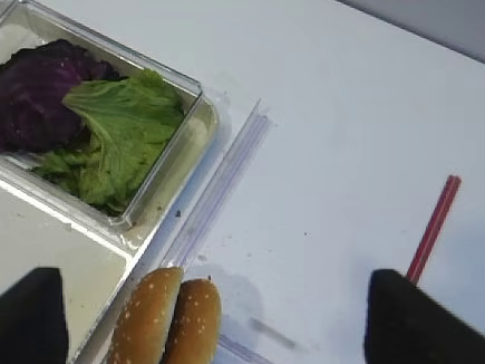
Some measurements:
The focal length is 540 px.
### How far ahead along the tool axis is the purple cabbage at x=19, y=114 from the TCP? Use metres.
0.329

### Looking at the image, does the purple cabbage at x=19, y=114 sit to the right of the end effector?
no

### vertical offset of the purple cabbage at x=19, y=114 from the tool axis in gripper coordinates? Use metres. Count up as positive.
-0.055

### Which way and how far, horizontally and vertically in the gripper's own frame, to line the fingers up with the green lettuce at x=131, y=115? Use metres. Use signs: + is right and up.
[-0.071, -0.061]

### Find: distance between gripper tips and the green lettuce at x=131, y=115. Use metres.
0.356

